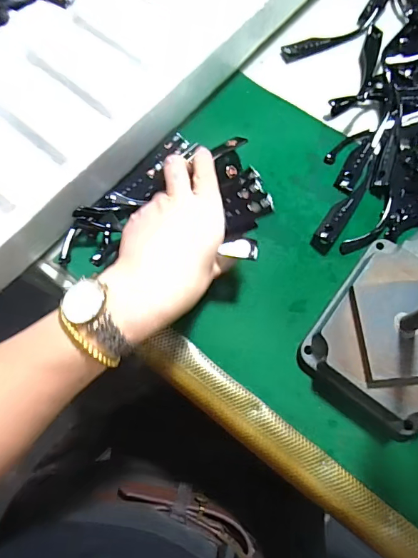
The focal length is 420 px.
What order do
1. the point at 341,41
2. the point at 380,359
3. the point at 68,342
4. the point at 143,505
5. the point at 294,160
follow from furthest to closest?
the point at 341,41 > the point at 294,160 > the point at 143,505 > the point at 380,359 > the point at 68,342

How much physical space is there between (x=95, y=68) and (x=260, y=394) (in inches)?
15.78

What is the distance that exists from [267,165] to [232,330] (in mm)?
177

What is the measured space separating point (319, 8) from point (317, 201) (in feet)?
0.875

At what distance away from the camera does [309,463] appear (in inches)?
13.49

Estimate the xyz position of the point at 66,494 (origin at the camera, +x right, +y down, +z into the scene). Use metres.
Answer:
(-0.147, 0.223, 0.435)

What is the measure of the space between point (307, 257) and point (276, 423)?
15.6cm

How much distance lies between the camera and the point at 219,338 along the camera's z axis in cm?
37.6

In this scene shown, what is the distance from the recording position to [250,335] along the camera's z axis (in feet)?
1.242

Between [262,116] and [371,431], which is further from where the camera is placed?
[262,116]

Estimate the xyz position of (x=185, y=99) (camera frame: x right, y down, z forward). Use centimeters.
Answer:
(-2.3, -17.8, 41.6)

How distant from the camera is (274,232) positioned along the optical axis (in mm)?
408

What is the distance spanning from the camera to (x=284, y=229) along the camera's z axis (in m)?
0.410

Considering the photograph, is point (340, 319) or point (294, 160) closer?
point (340, 319)

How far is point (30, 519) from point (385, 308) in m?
0.389

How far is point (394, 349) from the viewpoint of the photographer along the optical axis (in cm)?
33.4

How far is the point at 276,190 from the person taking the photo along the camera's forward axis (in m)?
0.425

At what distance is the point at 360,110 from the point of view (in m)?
0.467

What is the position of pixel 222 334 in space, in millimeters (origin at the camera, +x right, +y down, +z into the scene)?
(13, 50, 378)

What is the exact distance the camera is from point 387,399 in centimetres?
33.1

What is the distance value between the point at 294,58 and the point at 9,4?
312 mm

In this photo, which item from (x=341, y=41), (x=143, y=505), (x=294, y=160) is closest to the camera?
(x=143, y=505)

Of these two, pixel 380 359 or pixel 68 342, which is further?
pixel 380 359
